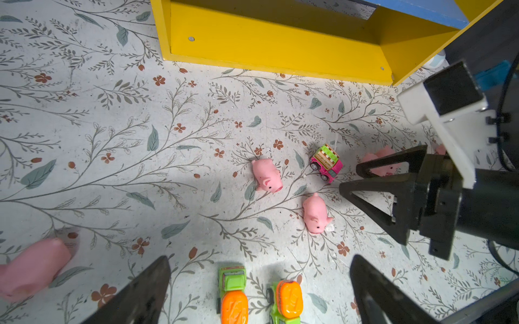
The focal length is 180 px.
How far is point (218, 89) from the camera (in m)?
0.291
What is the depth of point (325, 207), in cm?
24.9
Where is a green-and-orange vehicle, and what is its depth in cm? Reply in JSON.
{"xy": [283, 294], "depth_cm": 18.5}
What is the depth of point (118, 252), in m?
0.186
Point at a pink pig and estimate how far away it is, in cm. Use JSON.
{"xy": [316, 217], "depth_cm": 23.3}
